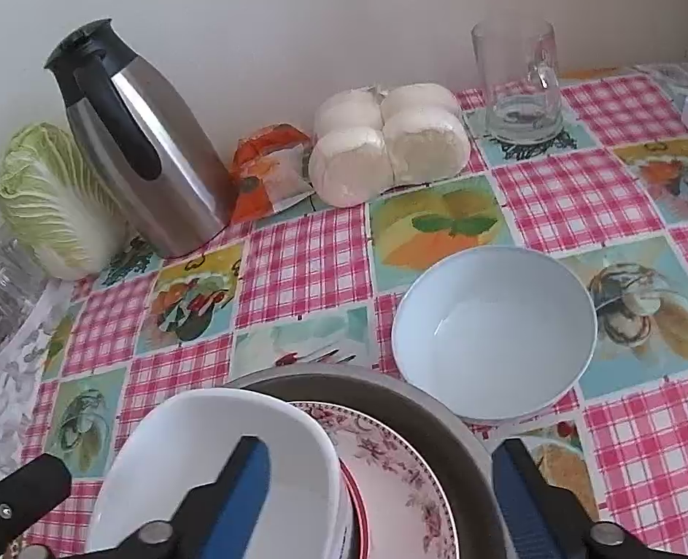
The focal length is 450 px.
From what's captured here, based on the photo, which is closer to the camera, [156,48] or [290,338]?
[290,338]

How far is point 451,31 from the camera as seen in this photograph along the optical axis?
0.493 meters

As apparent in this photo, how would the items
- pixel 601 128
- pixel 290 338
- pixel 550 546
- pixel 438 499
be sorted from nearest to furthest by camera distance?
pixel 550 546 → pixel 438 499 → pixel 290 338 → pixel 601 128

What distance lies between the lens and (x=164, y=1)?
17.68 inches

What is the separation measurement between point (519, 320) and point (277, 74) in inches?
17.55

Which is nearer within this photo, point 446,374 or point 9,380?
point 446,374

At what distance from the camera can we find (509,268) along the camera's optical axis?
0.263 metres

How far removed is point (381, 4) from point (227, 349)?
0.432m

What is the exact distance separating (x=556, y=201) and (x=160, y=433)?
1.095 ft

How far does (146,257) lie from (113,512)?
1.364 ft

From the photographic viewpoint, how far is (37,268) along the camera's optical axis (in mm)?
557

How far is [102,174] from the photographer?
41.7 centimetres

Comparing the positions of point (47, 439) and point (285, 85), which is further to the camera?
point (285, 85)

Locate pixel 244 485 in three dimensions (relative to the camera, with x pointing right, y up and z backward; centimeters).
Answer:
(-2.4, -4.7, -9.3)

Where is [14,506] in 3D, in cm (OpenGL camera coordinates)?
(-10.8, -6.8, -10.1)

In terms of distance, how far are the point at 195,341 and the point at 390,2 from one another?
0.442m

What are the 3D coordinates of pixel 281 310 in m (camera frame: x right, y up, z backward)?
(-0.052, -0.025, -0.369)

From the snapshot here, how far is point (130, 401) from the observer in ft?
1.201

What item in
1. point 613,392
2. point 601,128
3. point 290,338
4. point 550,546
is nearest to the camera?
point 550,546

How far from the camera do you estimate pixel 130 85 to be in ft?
1.203

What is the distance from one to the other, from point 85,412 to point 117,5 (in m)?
0.486

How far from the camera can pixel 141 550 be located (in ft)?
0.214

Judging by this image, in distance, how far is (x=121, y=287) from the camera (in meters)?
0.492
